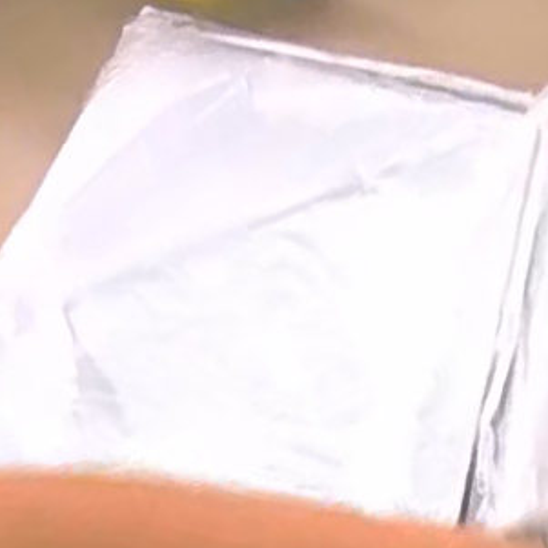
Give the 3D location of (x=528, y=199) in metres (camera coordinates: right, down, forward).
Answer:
(0.153, -0.045, 0.702)

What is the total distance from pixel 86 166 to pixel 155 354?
0.362ft

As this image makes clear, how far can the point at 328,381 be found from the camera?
23.97 inches

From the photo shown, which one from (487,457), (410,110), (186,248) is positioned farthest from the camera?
(410,110)

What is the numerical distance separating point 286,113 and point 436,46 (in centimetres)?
25.9

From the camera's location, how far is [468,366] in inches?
24.23

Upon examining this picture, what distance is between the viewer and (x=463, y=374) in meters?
0.613

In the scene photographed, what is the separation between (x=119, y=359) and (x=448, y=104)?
11.30 inches

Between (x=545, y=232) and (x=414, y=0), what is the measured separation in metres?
0.316

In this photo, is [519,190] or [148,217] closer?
[148,217]

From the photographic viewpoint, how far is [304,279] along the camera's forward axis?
0.652 m

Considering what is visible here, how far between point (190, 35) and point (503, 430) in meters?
0.333

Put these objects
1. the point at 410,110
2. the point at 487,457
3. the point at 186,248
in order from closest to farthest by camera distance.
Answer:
the point at 487,457 < the point at 186,248 < the point at 410,110

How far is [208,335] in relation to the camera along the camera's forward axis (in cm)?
62.4

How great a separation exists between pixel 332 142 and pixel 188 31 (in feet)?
0.444

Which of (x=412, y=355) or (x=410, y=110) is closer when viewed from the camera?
(x=412, y=355)

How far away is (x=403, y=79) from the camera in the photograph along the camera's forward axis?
0.770m

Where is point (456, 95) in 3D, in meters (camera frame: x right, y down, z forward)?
(0.119, -0.117, 0.761)

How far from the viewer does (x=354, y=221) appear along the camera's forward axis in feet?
2.222

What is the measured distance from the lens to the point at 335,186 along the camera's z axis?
0.696 m

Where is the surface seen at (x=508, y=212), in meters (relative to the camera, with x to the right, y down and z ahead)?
(0.140, -0.037, 0.696)

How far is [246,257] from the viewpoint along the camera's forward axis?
65.6cm

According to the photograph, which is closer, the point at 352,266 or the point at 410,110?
the point at 352,266
